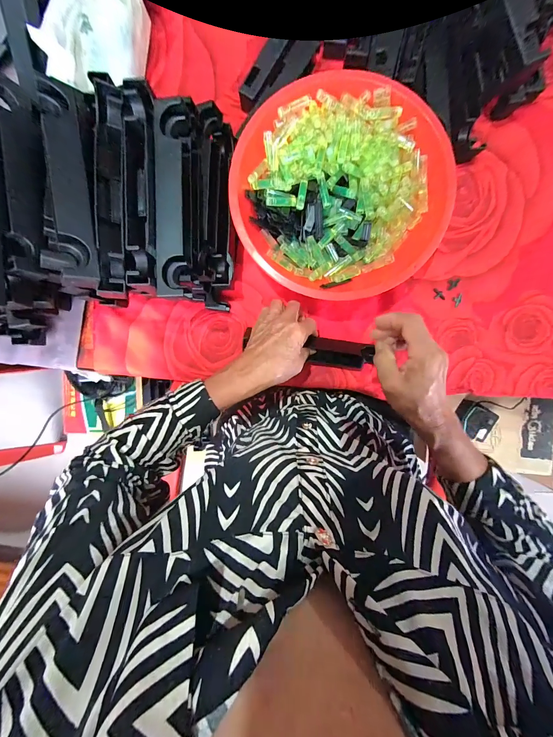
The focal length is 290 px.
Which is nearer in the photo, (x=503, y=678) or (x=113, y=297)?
(x=503, y=678)

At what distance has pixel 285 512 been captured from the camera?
0.209 metres

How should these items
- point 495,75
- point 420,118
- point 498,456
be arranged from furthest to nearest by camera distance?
point 498,456 → point 495,75 → point 420,118

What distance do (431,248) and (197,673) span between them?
0.401 meters

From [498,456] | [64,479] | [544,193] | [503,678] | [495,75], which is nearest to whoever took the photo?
[503,678]

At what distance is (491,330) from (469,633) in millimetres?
378

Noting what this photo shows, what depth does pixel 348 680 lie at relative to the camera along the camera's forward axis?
0.134 meters

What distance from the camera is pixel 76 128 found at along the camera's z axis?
27.4 centimetres

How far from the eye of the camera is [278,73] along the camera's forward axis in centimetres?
36.8

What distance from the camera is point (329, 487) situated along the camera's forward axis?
0.240 m

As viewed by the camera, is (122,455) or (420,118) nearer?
(122,455)

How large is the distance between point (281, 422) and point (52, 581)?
0.831 feet

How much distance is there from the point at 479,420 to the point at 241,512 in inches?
27.40

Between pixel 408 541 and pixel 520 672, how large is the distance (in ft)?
0.244

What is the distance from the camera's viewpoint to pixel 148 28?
39.2 cm

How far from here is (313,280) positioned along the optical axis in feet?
1.186

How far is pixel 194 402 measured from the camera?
0.996ft

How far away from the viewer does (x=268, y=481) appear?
23.6cm

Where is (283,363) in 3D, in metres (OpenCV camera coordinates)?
(0.008, -0.006, 0.319)

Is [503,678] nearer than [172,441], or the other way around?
[503,678]

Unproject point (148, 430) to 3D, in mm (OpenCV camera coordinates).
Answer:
(-132, 65, 296)

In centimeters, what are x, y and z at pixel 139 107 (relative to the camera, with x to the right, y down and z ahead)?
(-13.6, -25.9, 28.3)

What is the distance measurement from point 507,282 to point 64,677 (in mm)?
579
